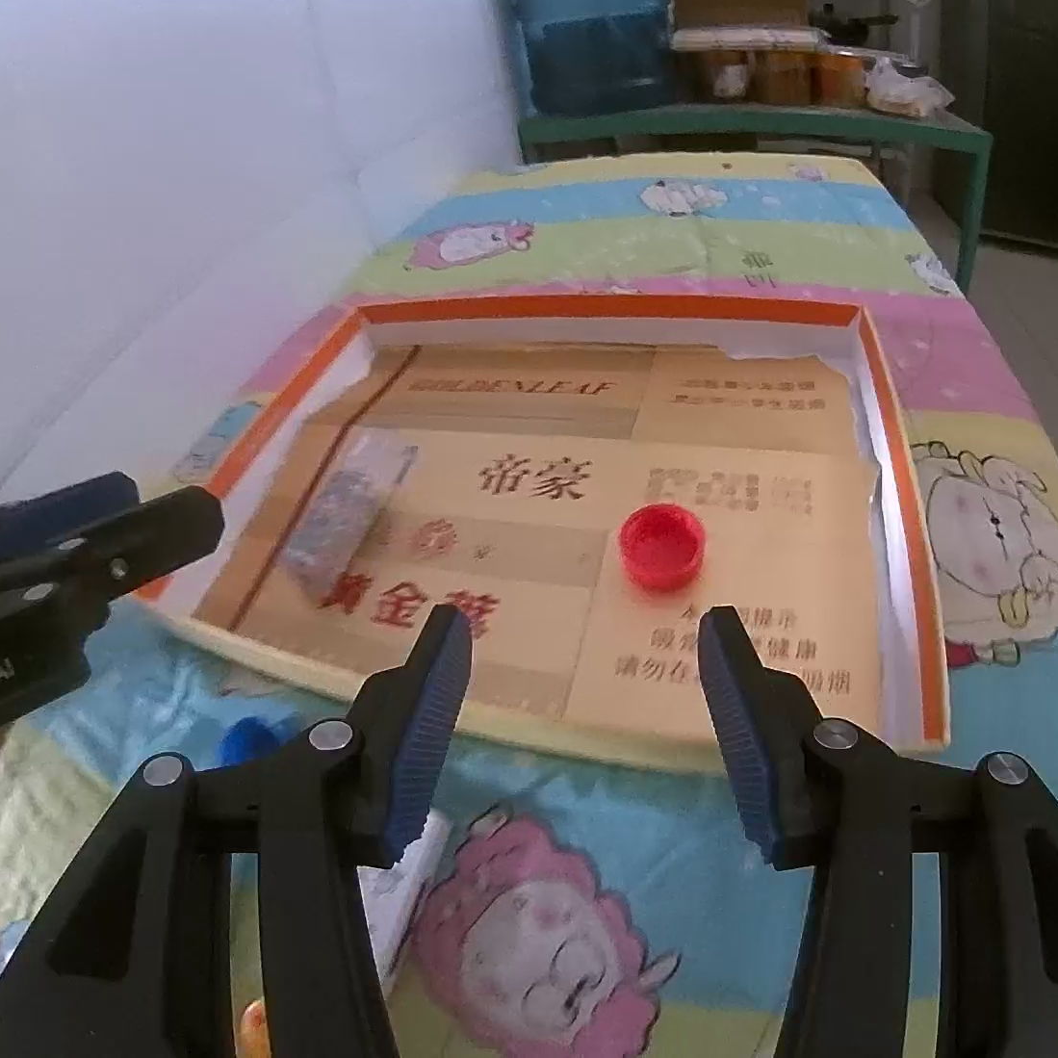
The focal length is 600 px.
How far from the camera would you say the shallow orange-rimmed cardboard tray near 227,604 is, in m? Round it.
0.22 m
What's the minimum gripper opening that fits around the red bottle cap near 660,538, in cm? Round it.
3 cm
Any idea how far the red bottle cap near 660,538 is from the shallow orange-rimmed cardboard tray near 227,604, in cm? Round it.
19 cm
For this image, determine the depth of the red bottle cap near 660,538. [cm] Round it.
22 cm
